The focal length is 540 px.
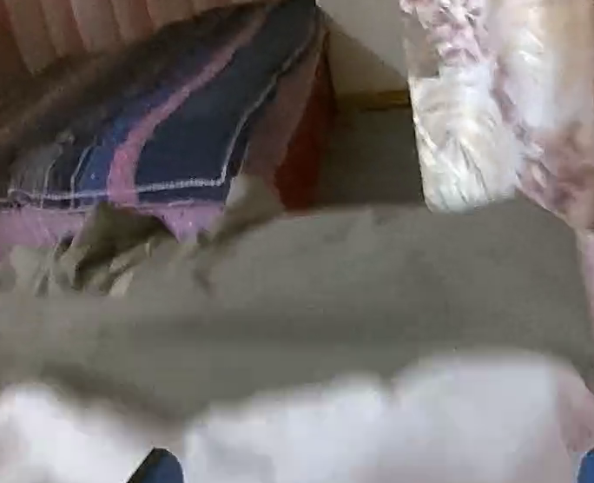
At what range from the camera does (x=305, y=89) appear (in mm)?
1766

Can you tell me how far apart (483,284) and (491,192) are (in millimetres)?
153

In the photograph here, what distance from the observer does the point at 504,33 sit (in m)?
0.265

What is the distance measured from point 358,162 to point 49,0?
7.985 feet

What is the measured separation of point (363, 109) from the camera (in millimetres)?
2441

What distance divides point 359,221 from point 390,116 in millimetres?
2134

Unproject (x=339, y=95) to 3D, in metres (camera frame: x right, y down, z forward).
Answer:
(0.183, -0.683, 2.445)

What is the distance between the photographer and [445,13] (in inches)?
12.55

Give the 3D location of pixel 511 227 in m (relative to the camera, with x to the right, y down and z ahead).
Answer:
(0.101, -0.008, 0.239)

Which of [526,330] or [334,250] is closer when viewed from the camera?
[526,330]

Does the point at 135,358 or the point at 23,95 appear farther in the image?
the point at 23,95

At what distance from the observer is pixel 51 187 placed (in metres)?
1.289

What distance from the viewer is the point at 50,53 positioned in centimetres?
316.2

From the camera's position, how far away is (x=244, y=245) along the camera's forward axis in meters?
0.326

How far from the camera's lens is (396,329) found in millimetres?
218

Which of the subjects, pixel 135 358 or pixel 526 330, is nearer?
pixel 526 330

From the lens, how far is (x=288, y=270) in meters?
0.281

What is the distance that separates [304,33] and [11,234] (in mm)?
1192

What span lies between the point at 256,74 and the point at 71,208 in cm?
62.5

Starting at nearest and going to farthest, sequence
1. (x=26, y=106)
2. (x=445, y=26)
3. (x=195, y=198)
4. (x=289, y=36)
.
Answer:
(x=445, y=26) < (x=195, y=198) < (x=289, y=36) < (x=26, y=106)

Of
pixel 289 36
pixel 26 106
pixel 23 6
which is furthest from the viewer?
pixel 23 6

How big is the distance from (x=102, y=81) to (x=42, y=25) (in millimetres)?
1603

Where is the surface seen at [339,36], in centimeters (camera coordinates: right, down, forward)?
(16.5, -93.1, 229.6)
